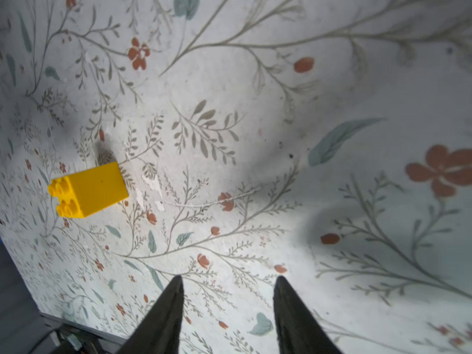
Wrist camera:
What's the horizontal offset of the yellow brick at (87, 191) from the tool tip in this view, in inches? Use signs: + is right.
-4.4
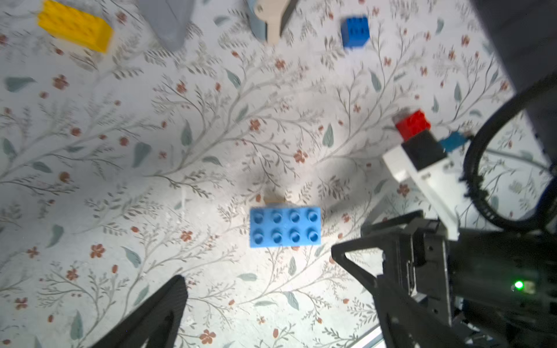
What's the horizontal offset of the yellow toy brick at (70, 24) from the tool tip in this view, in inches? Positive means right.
-9.7
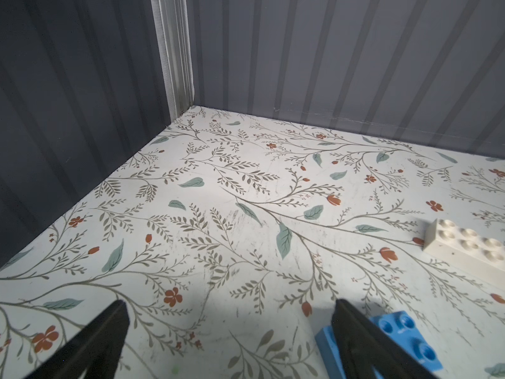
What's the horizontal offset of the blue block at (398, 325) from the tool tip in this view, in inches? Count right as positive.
+4.5
